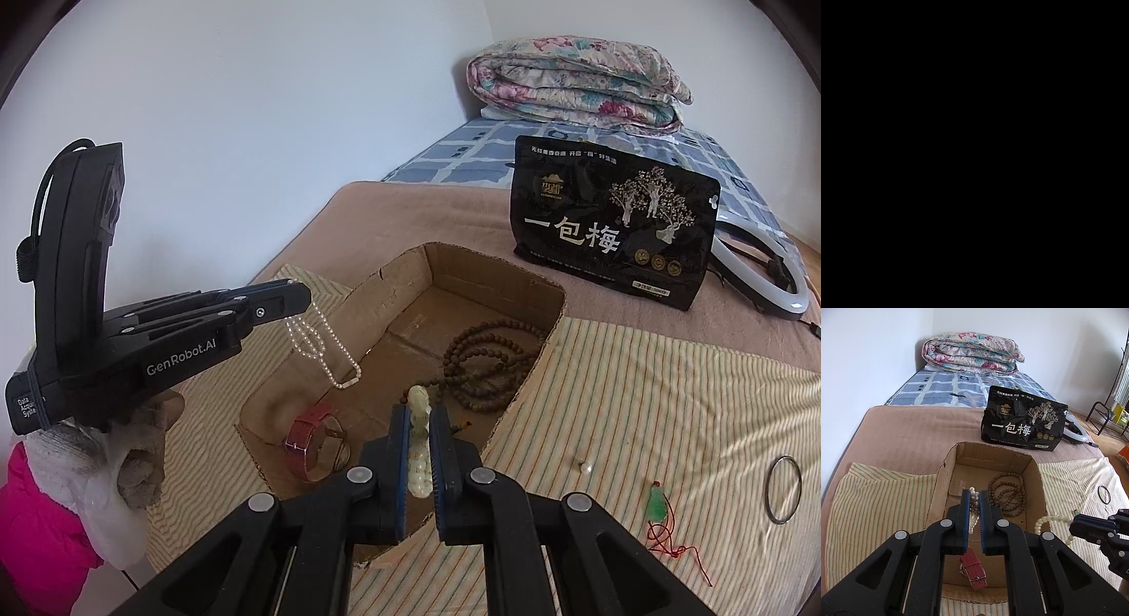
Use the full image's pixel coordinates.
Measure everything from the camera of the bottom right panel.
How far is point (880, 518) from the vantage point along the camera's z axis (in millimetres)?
205

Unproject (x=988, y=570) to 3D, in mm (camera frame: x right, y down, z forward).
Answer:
(22, 170, 183)

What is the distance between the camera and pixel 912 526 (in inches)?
8.35

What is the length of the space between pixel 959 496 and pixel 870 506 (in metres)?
0.174

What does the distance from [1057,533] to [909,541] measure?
0.285m

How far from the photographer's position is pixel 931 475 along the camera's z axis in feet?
0.942

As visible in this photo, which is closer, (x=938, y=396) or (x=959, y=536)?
(x=959, y=536)

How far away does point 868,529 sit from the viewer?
0.185m

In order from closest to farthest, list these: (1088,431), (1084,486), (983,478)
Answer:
1. (983,478)
2. (1084,486)
3. (1088,431)

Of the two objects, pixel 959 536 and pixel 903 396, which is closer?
pixel 959 536

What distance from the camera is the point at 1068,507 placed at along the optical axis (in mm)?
281

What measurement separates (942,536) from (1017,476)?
0.264 meters

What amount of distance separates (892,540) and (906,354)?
0.906m

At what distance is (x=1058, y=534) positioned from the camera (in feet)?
0.774

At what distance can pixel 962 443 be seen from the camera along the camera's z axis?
0.279m

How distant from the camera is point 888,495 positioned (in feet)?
0.780

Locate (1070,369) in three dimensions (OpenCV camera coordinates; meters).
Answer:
(1.203, -1.132, 1.255)
